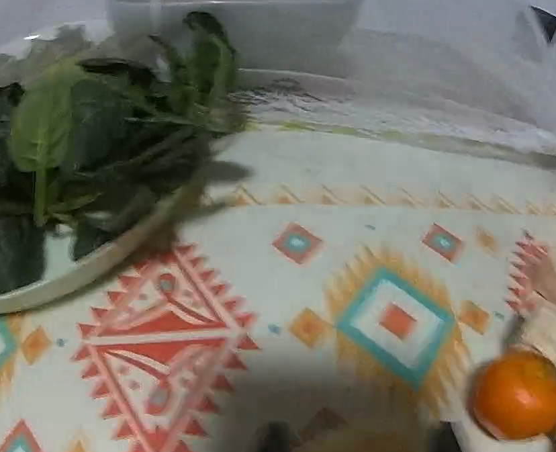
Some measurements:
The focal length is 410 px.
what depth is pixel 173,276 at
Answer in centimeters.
It's roughly 17.1 cm from the lens.

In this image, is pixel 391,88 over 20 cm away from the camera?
Yes

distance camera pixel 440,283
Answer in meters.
Close to 0.172 m.

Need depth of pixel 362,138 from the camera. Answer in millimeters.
It's 257 mm away.

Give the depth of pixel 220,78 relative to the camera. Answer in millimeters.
Depth: 204 mm.

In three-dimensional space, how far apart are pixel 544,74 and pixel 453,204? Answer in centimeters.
About 13.3 cm apart.

